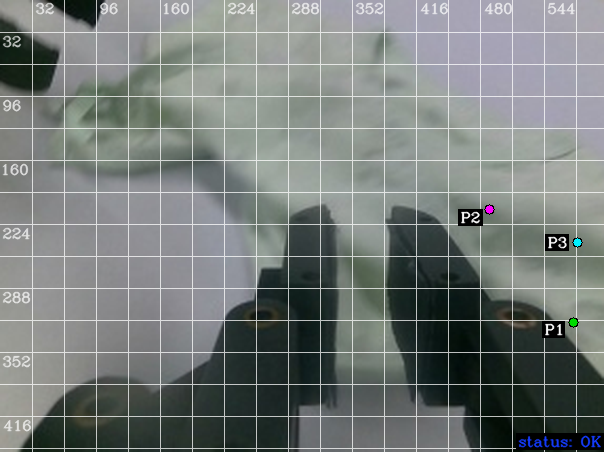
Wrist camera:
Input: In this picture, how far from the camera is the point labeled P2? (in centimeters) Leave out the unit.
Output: 16.5
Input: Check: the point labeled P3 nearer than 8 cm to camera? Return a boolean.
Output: False
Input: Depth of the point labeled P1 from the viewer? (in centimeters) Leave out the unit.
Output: 14.8
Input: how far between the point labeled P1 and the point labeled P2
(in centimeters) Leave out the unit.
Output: 4.7
